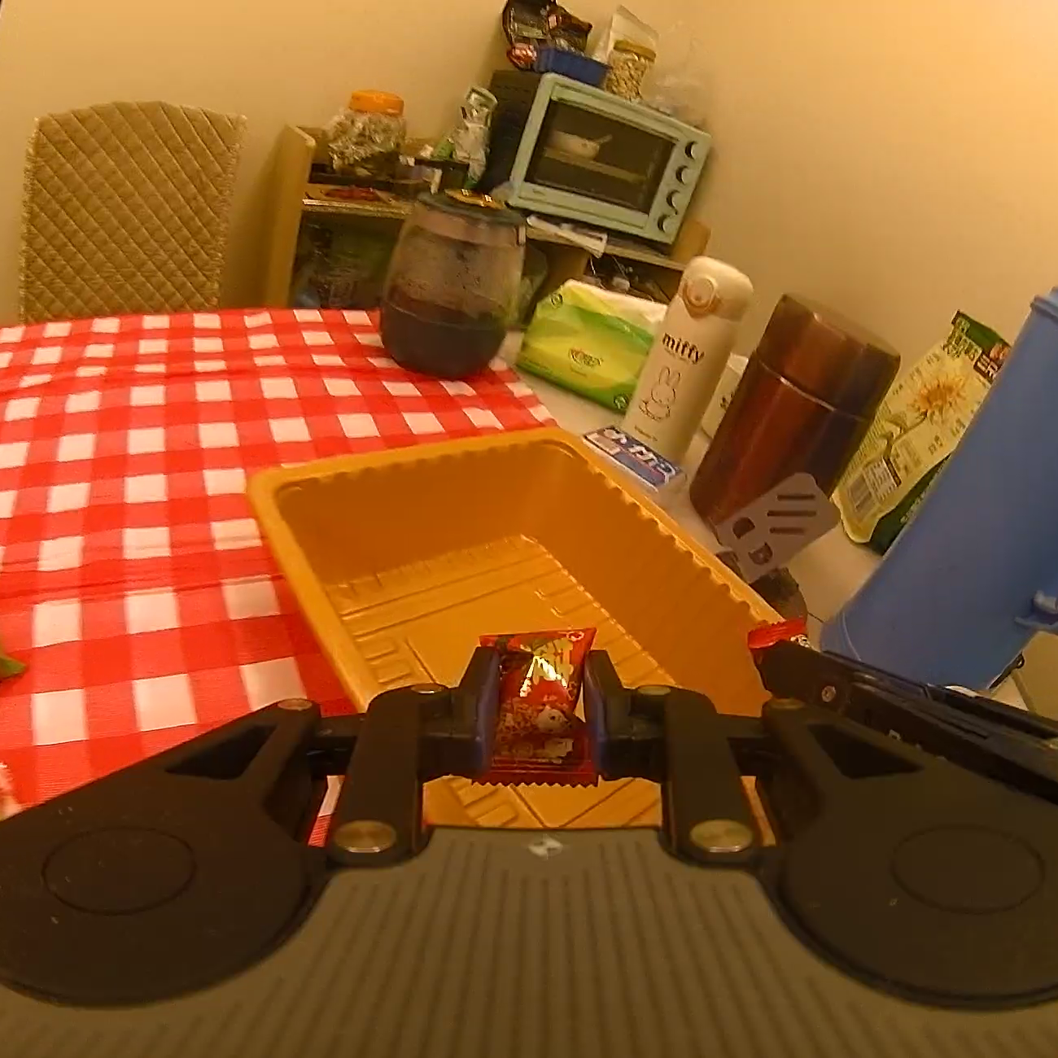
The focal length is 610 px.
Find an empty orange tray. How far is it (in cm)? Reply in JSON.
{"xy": [479, 522], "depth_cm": 37.2}
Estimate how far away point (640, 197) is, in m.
1.22
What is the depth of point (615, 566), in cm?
36.2
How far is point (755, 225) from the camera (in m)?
1.14
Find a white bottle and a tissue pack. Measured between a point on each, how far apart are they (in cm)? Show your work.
White bottle: at (691, 343), depth ≈ 48.2 cm
Tissue pack: at (585, 343), depth ≈ 60.0 cm
Difference in the image plane ≈ 8.6 cm
Depth difference = 60.0 − 48.2 = 11.8 cm
Distance = √(difference in the image plane² + depth difference²) = √(8.6² + 11.8²) = 14.6 cm
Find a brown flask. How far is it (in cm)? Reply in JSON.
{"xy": [789, 424], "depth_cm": 42.2}
